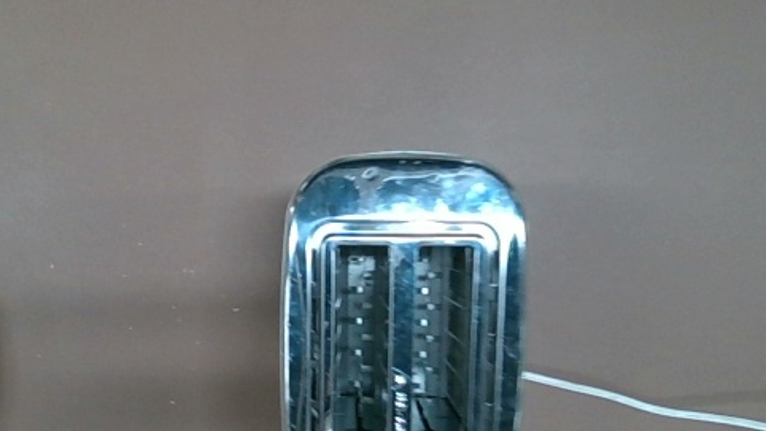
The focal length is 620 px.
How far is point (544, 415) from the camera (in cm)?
57.2
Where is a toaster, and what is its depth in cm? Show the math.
Pixel: (407, 344)
Edge pixels: (283, 342), (521, 347)
Size in pixels = √((521 − 283)² + (347 − 342)²) = 238 px
Real size ≈ 15.3 cm
Distance from the camera = focal length × real size / size in pixels = 620 × 15.3 / 238 = 39.9 cm
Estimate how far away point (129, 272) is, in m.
0.583
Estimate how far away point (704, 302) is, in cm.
55.1
